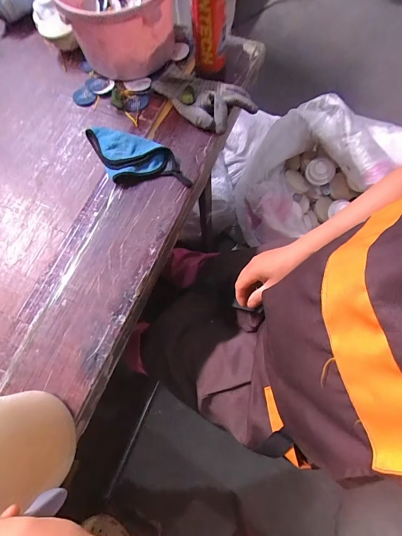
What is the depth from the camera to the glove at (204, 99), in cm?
55.1
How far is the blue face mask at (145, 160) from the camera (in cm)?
52.1
